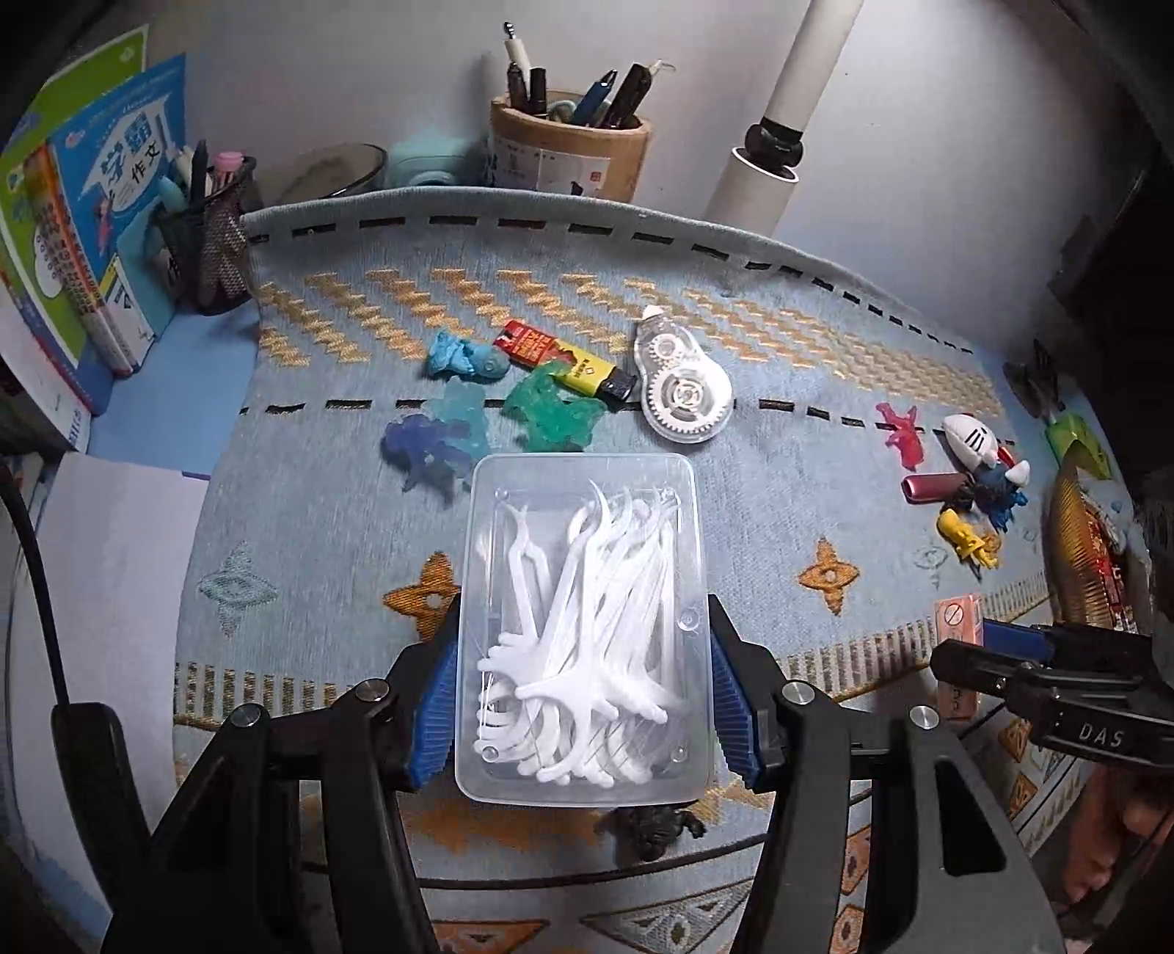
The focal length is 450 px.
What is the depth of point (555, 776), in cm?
8.4
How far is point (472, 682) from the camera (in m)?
0.09
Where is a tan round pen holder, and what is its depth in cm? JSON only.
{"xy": [536, 153], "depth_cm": 19.0}
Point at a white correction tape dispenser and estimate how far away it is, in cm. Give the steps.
Location: (687, 392)
Opposite edges: (635, 337), (717, 432)
Size in the image = sqrt((717 - 635)**2 + (432 - 337)**2) = 125 px
True size ~ 6.7 cm
Depth = focal length * true size / size in the image = 450 * 6.7 / 125 = 24.1 cm
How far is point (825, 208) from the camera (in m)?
0.28
